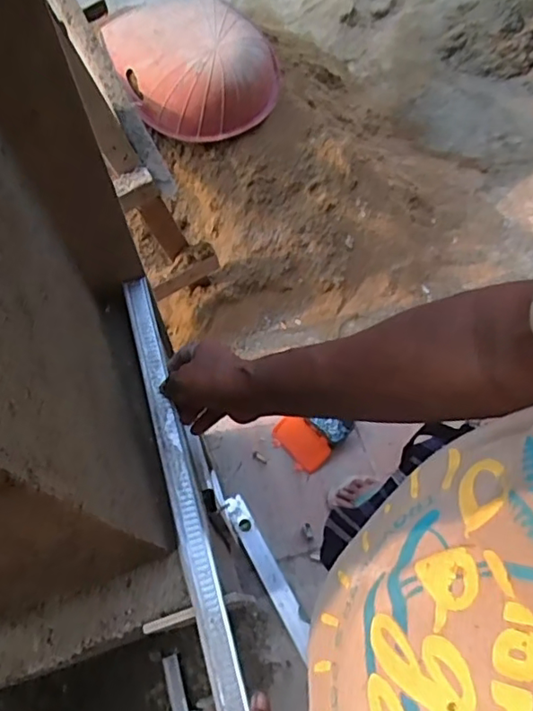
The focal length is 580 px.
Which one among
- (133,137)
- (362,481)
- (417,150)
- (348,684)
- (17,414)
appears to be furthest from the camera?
(417,150)

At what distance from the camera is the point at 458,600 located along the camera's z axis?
0.963 ft

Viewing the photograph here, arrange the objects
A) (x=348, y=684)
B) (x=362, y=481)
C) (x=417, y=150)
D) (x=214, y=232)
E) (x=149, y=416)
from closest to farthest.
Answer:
(x=348, y=684) < (x=149, y=416) < (x=362, y=481) < (x=214, y=232) < (x=417, y=150)

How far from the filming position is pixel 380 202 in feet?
5.39

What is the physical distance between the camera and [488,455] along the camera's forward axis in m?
0.37

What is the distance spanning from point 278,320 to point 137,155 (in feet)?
2.12

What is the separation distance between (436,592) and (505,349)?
182 millimetres

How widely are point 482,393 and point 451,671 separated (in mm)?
209

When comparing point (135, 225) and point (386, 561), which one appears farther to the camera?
point (135, 225)

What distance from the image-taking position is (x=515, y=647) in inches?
10.12

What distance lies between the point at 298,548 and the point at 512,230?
1.17 m

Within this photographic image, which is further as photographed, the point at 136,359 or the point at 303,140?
the point at 303,140

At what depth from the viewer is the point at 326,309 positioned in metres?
1.61

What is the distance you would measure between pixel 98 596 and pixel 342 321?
1086mm

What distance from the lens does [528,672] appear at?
9.70 inches

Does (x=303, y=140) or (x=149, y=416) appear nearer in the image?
(x=149, y=416)

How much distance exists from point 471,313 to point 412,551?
18.3 cm

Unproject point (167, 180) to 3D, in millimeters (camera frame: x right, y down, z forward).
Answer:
(-195, -342, 1110)

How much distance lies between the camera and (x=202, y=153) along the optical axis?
4.895 feet

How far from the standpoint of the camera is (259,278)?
1558 millimetres

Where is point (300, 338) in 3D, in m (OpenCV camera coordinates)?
(0.088, -0.047, 1.577)

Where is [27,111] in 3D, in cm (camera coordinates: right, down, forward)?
(-19.8, -20.2, 46.2)

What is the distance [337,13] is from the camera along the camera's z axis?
219.2 cm
